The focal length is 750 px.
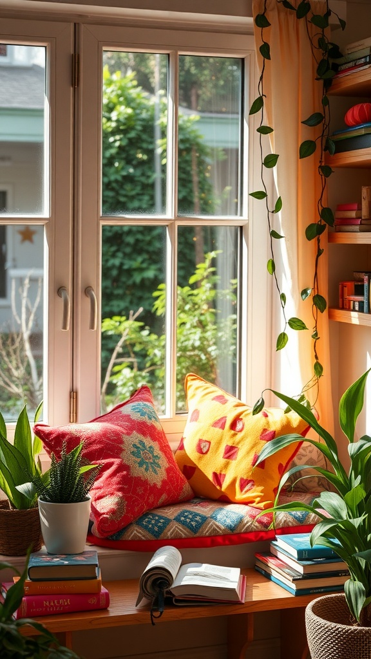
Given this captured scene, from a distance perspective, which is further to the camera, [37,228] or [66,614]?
[37,228]

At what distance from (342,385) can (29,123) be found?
147 cm

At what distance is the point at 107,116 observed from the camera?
2.64 metres

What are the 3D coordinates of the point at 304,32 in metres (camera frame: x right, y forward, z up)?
(0.42, 2.64, 1.05)

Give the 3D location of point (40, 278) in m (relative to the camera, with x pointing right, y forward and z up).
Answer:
(-0.51, 2.64, 0.18)

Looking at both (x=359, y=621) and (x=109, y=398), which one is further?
(x=109, y=398)

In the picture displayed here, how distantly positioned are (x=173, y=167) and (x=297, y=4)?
71cm

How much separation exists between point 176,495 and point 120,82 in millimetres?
1450

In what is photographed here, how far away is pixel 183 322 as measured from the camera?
280cm

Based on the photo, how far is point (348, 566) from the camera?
202 cm

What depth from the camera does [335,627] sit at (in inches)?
75.9

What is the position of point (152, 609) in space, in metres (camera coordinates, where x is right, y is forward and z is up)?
(-0.09, 2.06, -0.77)

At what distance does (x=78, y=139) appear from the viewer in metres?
2.59

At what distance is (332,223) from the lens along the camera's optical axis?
263 cm

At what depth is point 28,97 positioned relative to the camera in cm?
257

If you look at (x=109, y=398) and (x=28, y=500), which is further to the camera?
(x=109, y=398)

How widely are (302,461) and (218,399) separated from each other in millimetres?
377

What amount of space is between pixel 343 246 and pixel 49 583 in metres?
1.56

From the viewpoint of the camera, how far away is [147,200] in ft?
8.93

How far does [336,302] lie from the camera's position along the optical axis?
276 cm

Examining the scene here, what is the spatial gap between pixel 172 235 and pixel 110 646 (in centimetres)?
144
